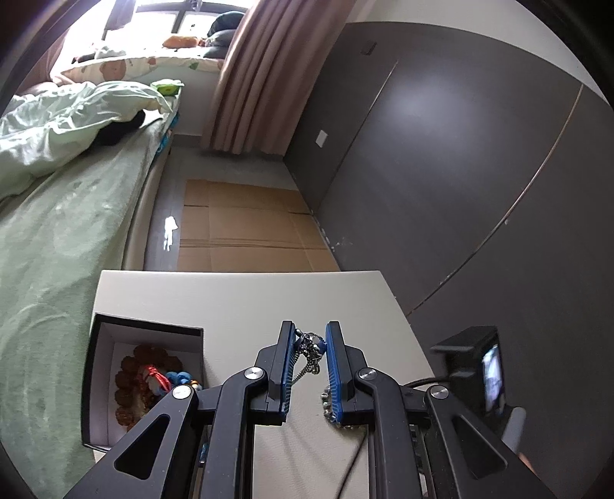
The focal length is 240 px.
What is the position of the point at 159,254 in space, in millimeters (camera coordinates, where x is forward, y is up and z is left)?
(756, 46, 556)

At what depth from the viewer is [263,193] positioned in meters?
1.26

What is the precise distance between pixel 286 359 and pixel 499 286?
62.7cm

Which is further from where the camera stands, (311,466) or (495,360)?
(311,466)

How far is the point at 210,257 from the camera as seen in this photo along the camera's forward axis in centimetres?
84.2

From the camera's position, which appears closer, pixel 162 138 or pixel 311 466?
pixel 311 466

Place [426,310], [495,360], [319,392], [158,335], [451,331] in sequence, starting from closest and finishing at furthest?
[495,360] → [158,335] → [319,392] → [451,331] → [426,310]

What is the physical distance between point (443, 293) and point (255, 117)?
1377mm

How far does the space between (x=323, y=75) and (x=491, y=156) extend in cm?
121.3

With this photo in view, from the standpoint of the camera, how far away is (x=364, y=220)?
925 mm

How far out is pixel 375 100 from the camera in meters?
0.81

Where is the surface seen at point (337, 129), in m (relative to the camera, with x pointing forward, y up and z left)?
(1.058, 0.701, -0.147)

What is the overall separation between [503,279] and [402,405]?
61.2 cm

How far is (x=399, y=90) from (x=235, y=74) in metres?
0.90

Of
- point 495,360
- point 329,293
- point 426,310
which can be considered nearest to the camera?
point 495,360

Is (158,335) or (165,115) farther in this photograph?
(165,115)

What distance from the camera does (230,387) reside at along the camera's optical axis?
0.07 meters

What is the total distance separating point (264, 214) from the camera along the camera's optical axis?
3.721ft

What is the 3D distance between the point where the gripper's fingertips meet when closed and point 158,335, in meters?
0.14

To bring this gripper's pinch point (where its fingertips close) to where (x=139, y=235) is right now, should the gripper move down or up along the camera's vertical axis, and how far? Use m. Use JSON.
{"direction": "up", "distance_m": 0.119}

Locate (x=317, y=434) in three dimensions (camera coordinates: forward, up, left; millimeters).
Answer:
(200, -174, -9)

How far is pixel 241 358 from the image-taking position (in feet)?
0.75

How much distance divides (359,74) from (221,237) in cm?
104.0

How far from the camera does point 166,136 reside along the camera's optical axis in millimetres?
761

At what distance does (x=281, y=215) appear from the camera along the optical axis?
1.18 meters

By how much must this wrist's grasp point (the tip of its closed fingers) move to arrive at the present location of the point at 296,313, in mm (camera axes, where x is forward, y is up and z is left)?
(163, -24, 16)

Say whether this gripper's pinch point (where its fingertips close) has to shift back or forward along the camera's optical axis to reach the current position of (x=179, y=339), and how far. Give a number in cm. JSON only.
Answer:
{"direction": "forward", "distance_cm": 4.7}
